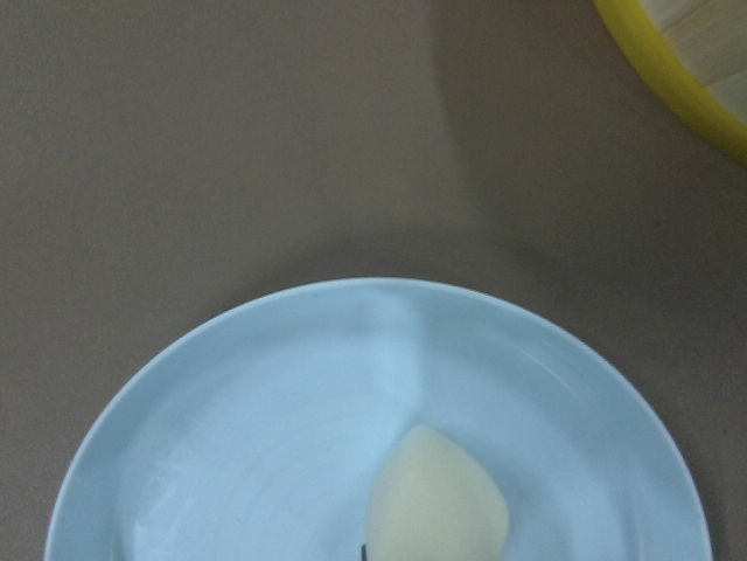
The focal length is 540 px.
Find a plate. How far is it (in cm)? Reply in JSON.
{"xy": [232, 409], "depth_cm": 16.4}
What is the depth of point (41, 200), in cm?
16.4
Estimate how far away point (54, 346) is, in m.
0.169
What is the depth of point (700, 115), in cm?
14.5
